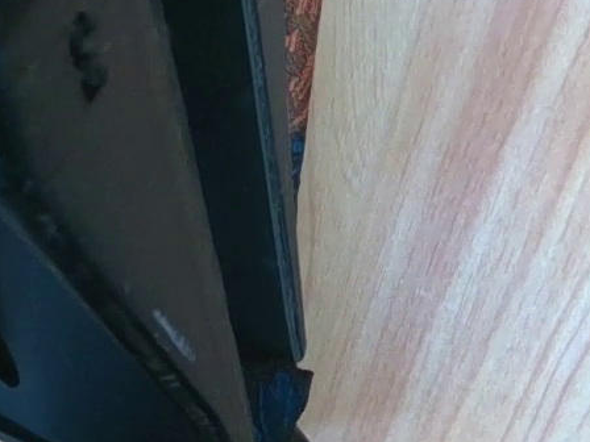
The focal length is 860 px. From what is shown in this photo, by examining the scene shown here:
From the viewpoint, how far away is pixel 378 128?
0.447 ft

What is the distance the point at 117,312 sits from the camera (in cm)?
6.2

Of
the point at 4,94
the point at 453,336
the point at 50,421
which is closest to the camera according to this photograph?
the point at 4,94

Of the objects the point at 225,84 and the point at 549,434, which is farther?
the point at 549,434

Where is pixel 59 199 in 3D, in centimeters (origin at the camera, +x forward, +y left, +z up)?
(5.0, 1.4, 0.1)

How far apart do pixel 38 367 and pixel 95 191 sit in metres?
0.028

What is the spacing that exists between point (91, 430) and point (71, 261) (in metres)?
0.035

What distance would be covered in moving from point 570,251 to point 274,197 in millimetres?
61

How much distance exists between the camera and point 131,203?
0.061m

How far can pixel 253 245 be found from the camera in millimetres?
109

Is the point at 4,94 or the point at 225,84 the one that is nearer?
the point at 4,94

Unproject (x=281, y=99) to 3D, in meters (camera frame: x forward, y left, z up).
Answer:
(0.104, 0.002, 0.014)

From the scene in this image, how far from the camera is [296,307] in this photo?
121 millimetres

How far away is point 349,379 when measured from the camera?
14.8 centimetres

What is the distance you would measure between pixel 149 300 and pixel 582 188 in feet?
0.308

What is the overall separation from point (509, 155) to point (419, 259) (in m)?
0.021

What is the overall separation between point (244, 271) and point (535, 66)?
56 mm

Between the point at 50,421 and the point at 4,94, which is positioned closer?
the point at 4,94

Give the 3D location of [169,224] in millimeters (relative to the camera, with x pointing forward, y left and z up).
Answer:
(68, 10, 0)

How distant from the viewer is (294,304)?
11.9cm

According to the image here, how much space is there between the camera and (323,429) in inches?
5.94

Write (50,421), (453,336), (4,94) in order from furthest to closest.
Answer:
(453,336)
(50,421)
(4,94)

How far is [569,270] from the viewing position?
144 mm
